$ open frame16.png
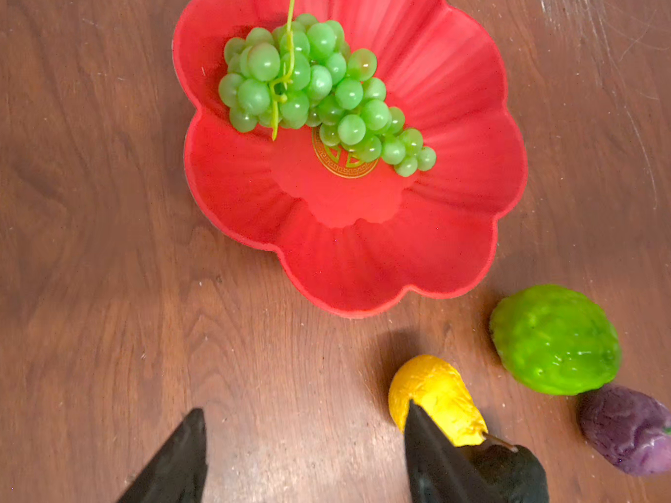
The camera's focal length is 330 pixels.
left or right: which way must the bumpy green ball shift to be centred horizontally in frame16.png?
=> Left
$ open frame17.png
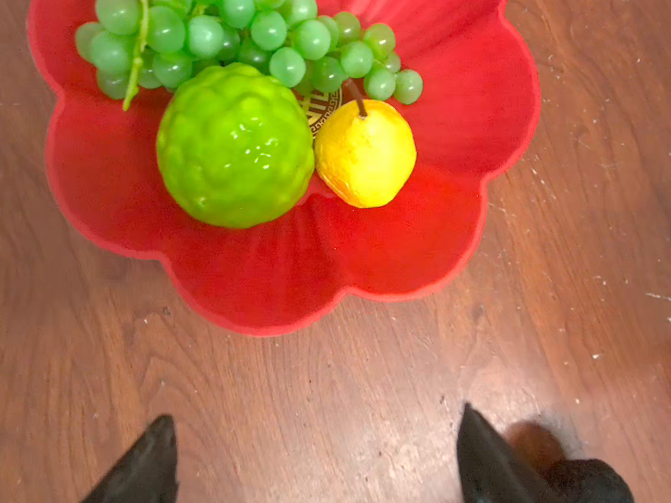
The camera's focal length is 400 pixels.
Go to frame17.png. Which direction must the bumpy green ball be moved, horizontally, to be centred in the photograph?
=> Right
